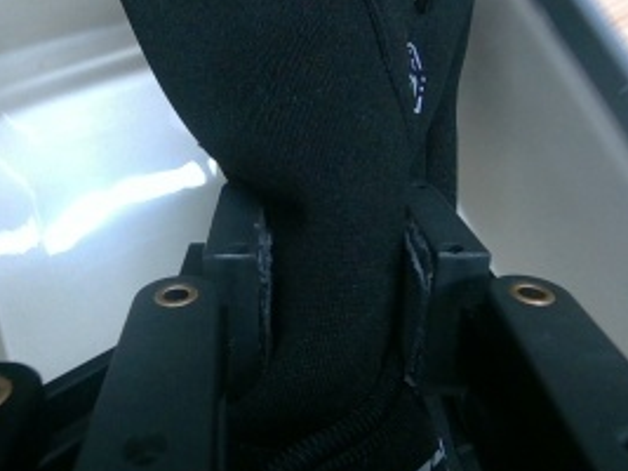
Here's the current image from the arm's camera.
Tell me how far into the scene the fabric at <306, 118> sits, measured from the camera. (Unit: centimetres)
8.9 centimetres.
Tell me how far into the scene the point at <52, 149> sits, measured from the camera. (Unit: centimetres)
19.2 centimetres.
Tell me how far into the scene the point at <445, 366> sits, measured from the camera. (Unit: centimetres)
9.0 centimetres.
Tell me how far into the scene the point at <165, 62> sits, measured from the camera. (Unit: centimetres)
9.0 centimetres.
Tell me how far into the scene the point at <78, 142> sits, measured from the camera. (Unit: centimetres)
19.4 centimetres.
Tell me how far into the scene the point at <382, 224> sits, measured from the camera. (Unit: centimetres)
9.4 centimetres.
